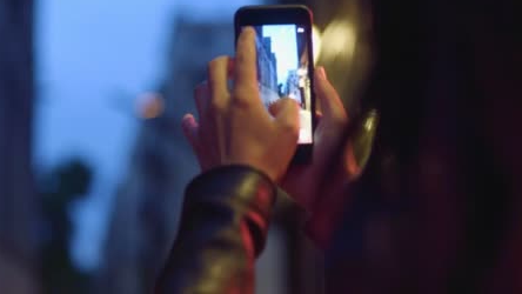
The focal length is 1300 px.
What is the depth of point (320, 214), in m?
1.067
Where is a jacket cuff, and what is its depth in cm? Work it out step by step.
Pixel: (236, 196)
Opposite edges: (196, 176), (270, 214)
Apparent size = sqrt((270 - 196)^2 + (214 - 176)^2) = 83 px
True size: about 6.0 cm
Distance = focal length * true size / apparent size = 1300 * 6.0 / 83 = 94.0 cm
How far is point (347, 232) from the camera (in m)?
0.845
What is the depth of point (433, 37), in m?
0.838
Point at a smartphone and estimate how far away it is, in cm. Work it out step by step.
Pixel: (285, 61)
Opposite edges: (268, 5), (310, 160)
Apparent size = sqrt((310 - 268)^2 + (160 - 5)^2) = 161 px
True size: about 14.5 cm
Distance = focal length * true size / apparent size = 1300 * 14.5 / 161 = 117.1 cm
